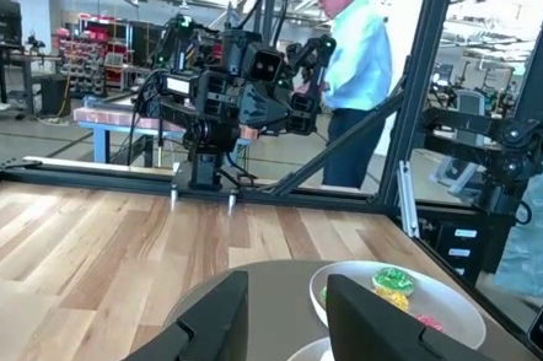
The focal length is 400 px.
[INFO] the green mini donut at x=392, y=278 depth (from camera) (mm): 493
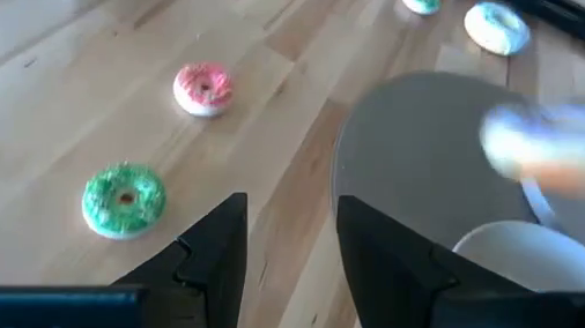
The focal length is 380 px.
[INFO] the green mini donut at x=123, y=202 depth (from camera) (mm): 227
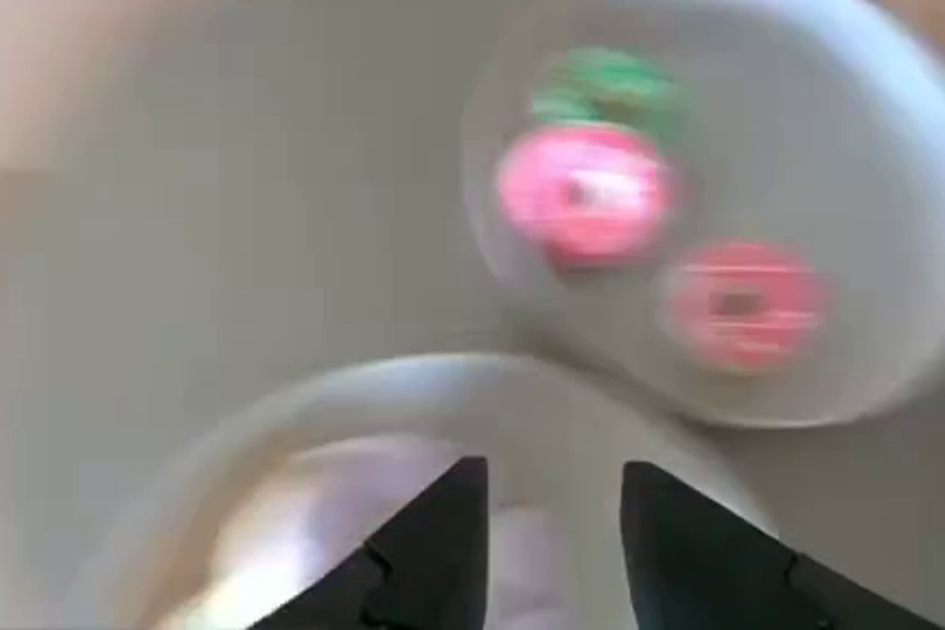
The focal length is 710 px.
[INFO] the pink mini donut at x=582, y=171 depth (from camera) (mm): 247
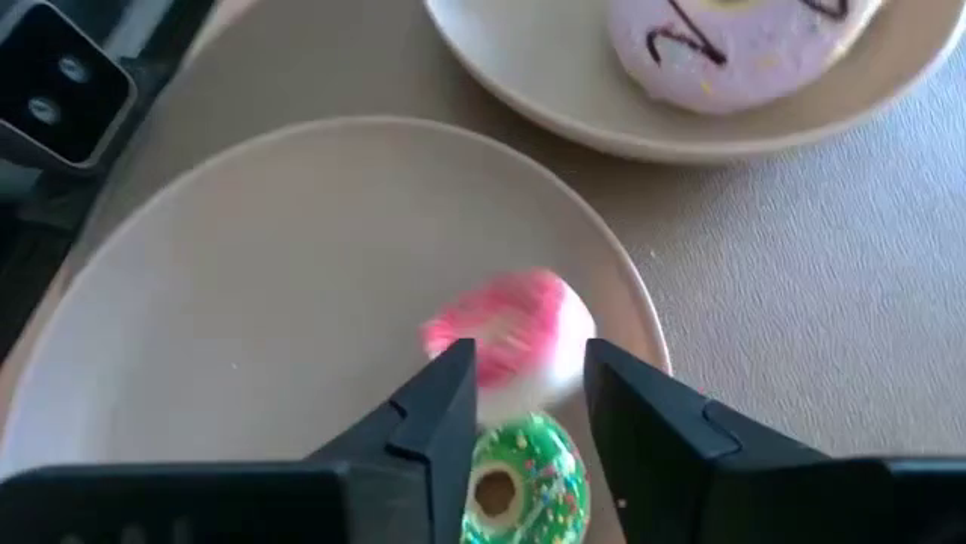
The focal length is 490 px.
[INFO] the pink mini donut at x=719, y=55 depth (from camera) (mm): 165
